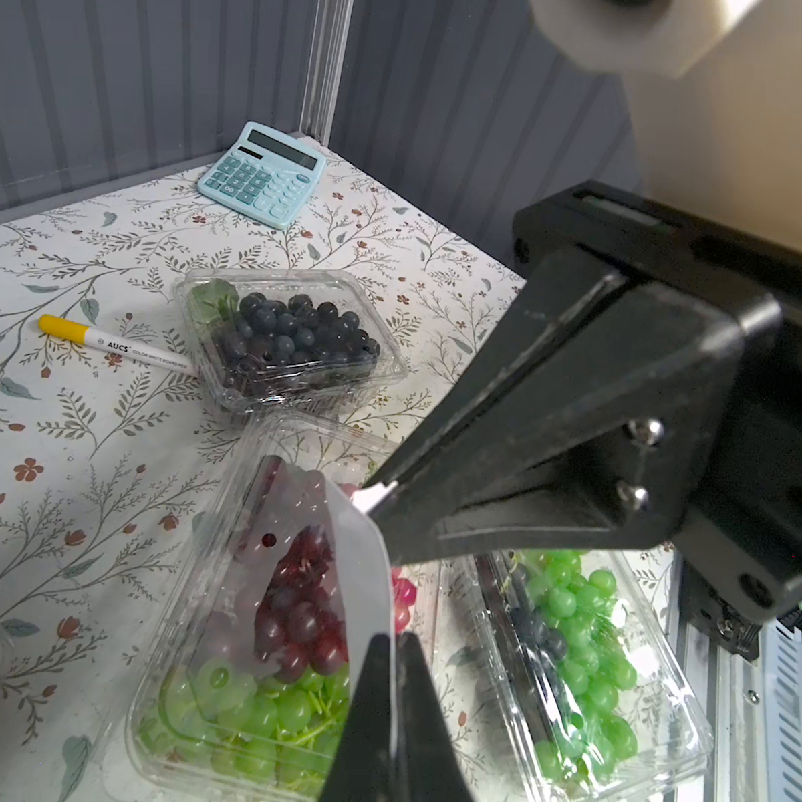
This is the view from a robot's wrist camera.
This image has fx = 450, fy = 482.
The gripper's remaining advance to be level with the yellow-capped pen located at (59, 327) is 29.6 cm.
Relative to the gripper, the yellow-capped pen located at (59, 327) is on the left.
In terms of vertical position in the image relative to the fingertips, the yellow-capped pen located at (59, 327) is further up.
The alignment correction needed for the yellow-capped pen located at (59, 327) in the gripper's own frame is 27.5 cm left and 3.0 cm down.
